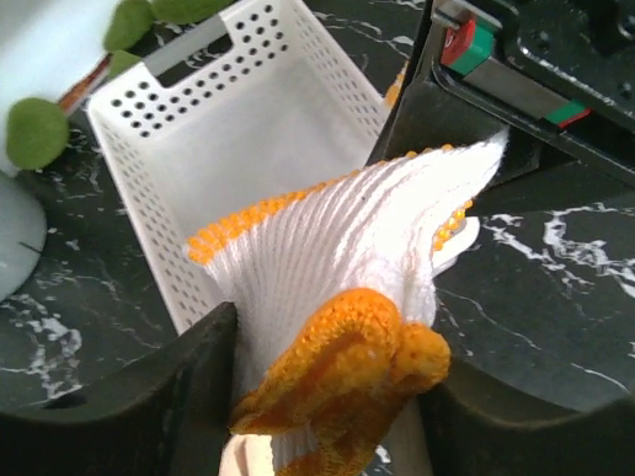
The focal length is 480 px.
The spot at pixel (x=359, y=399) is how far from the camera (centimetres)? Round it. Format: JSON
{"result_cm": 10}

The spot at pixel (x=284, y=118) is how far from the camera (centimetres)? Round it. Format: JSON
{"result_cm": 47}

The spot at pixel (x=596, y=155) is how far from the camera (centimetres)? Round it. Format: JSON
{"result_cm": 10}

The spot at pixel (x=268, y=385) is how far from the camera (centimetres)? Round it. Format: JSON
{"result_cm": 11}

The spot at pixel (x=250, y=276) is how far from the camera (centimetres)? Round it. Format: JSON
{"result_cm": 13}

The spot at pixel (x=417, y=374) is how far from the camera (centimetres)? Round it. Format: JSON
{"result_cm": 9}

